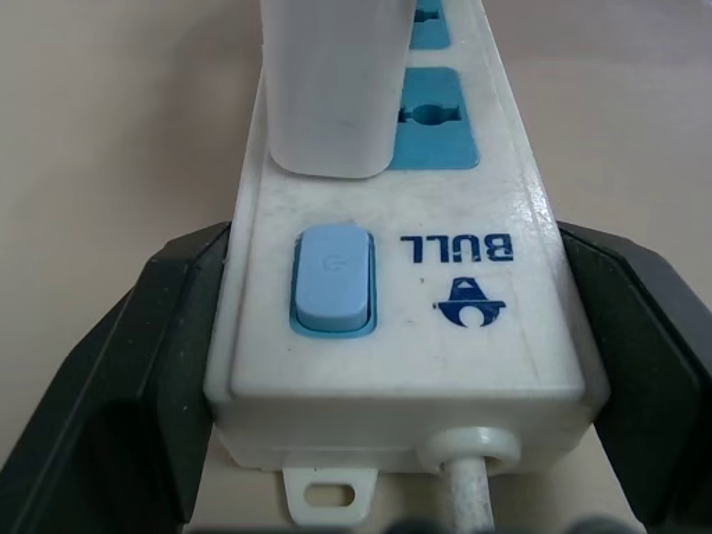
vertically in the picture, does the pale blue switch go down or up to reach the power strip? down
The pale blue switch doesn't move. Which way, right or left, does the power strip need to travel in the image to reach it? left
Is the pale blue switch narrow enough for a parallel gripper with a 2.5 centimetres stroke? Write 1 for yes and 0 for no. 1
